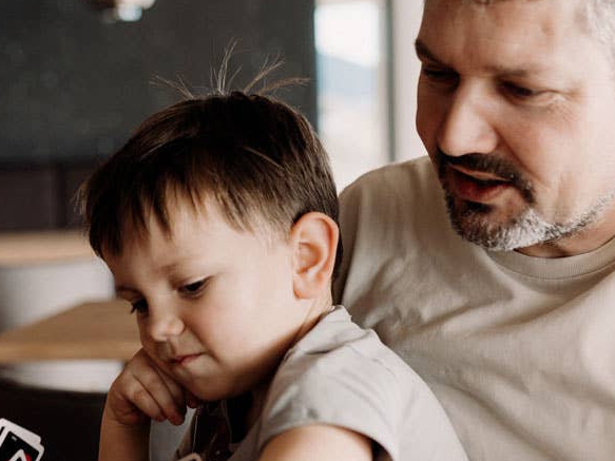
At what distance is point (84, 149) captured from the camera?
26.2ft

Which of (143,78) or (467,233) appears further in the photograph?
(143,78)

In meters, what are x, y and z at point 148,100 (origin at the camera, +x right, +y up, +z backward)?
(-1.16, 0.95, -8.02)

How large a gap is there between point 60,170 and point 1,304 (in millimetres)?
4059

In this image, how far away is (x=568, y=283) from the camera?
59.7 inches

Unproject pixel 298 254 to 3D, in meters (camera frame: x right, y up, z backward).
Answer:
(-0.01, -0.03, -1.34)

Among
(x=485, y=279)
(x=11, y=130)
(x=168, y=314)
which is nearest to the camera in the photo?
(x=168, y=314)

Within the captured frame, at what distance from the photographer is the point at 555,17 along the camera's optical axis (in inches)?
53.3

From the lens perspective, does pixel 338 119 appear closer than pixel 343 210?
No

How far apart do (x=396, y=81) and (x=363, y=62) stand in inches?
13.4

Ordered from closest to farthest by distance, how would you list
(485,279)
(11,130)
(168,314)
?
(168,314)
(485,279)
(11,130)

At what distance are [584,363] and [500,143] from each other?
11.9 inches

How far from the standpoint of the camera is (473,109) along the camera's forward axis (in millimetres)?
1405

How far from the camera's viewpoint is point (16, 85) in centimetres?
771

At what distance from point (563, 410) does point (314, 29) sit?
7.20 metres

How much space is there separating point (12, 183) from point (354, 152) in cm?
257

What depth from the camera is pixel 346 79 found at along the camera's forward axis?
27.6 ft

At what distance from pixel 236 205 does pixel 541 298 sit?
1.58 ft

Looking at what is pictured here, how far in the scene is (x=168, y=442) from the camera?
191 cm

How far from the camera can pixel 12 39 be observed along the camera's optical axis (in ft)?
25.2

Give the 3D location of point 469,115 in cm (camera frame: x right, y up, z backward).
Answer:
(20, 14, -140)

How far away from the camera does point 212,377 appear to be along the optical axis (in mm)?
1298

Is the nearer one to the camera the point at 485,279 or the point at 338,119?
the point at 485,279
